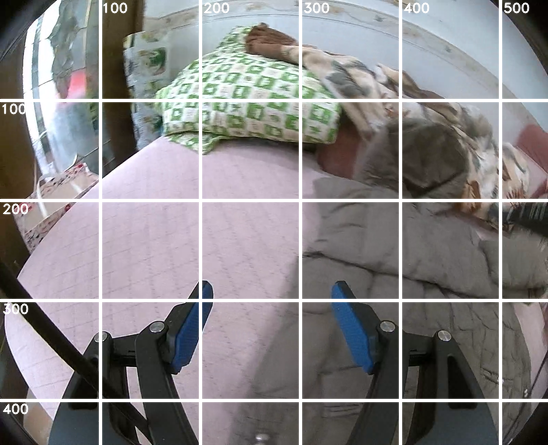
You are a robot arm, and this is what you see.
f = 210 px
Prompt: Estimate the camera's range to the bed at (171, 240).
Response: Approximately 0.304 metres

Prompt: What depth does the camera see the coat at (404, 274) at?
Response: Approximately 0.251 metres

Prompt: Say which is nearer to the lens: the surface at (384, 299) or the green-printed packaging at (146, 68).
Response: The surface at (384, 299)

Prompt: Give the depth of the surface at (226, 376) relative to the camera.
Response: Approximately 0.177 metres

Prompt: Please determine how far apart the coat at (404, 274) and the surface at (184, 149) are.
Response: Approximately 0.577 metres

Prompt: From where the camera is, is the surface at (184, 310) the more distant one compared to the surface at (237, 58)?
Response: No

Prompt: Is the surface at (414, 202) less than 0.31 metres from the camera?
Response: No

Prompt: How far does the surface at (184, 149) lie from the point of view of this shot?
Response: Approximately 0.516 metres

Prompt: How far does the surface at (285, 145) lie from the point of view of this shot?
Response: Approximately 0.575 metres

